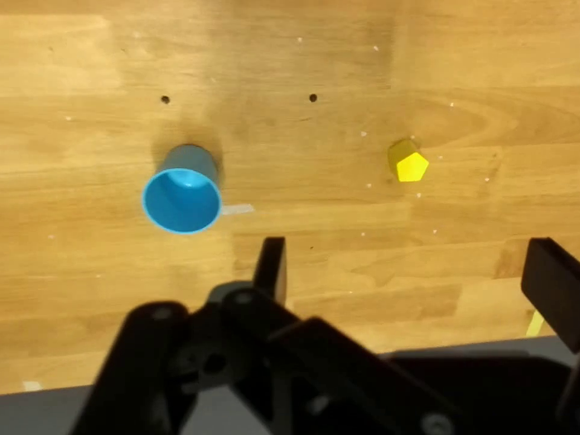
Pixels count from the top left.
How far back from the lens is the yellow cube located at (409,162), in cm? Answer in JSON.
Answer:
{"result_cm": 52.8}
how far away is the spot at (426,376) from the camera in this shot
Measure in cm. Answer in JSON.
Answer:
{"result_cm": 8.8}
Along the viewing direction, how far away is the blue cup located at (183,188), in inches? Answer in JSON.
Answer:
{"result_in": 21.4}
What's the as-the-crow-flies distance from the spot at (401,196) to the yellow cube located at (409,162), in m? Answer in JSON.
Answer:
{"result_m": 0.073}
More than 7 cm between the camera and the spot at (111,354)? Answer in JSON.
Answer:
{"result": true}
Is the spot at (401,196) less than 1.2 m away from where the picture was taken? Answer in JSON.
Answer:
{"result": true}
